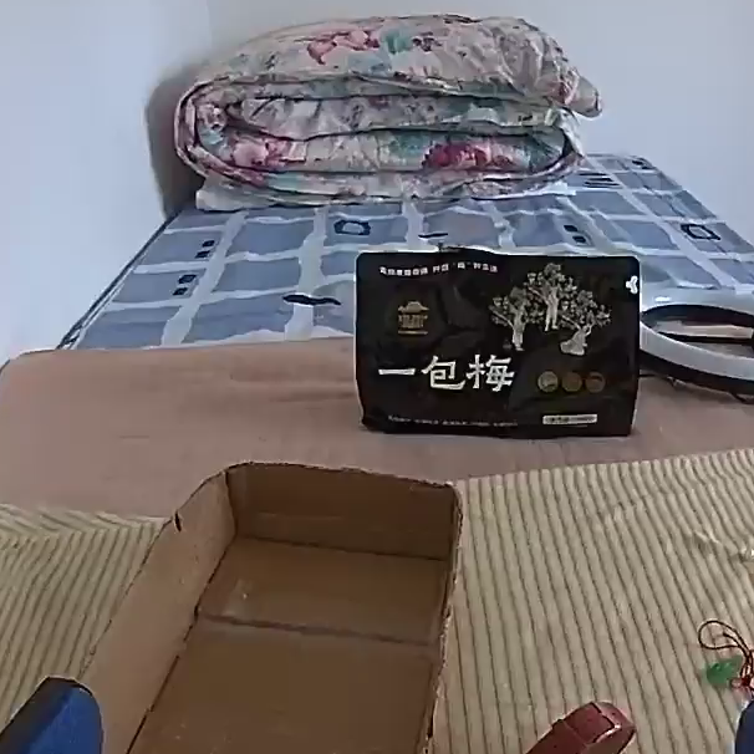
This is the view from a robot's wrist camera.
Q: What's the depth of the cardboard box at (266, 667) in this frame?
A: In camera coordinates, the cardboard box at (266, 667) has a depth of 43.5 cm.
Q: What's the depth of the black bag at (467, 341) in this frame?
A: In camera coordinates, the black bag at (467, 341) has a depth of 62.1 cm.
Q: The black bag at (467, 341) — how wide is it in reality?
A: For the black bag at (467, 341), the width is 14.9 cm.
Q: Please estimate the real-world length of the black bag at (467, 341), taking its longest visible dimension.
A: Based on the photo, the length of the black bag at (467, 341) is estimated at 23.2 cm.
